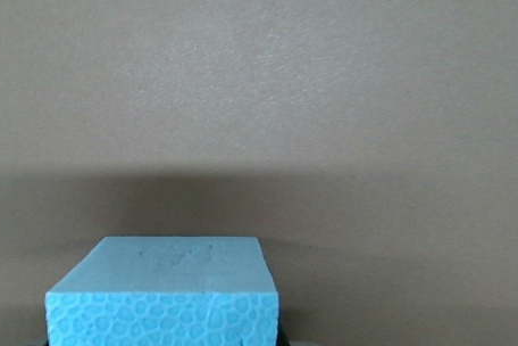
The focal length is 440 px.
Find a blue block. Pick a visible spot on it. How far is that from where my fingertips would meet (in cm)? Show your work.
Where the fingertips would meet: pixel (175, 317), depth: about 16.4 cm
Blue block: pixel (163, 322), depth: about 11.0 cm
Forward = object depth - fingertip depth = 11.0 - 16.4 = -5.4 cm
Right of the fingertips: about 0.0 cm
Down from the fingertips: about -1.9 cm
Straight-line distance = sqrt(forward^2 + right^2 + down^2) = sqrt((-5.4)^2 + 0.0^2 + (-1.9)^2) = 5.7 cm
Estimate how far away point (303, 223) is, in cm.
15.3
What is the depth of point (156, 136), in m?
0.153
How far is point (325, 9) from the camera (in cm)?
15.0
